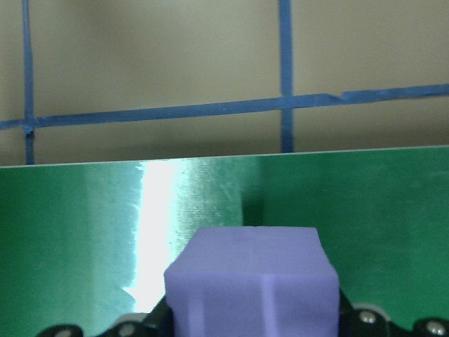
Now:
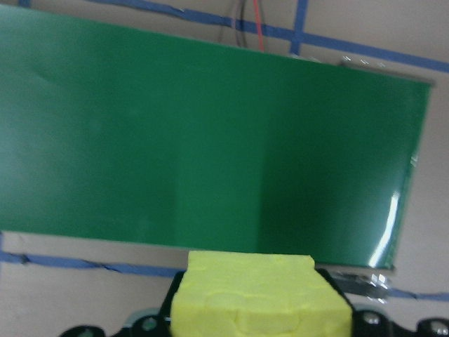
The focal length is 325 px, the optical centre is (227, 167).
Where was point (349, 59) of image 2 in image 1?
out of view
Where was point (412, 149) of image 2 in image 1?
out of view
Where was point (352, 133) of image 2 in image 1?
out of view
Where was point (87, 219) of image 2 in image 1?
out of view
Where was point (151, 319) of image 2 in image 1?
on the gripper
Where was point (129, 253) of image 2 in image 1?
out of view
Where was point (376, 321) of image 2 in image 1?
on the gripper
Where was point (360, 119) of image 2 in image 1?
out of view
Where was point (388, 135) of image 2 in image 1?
out of view
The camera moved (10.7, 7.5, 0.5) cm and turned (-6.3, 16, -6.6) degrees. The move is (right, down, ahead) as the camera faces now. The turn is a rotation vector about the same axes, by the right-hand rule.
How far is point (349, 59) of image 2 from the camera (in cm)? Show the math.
Same point in image 1: out of view, so can't triangulate
Estimated depth ≈ 30.8 cm
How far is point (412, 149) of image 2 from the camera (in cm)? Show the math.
Same point in image 1: out of view, so can't triangulate
Estimated depth ≈ 24.9 cm
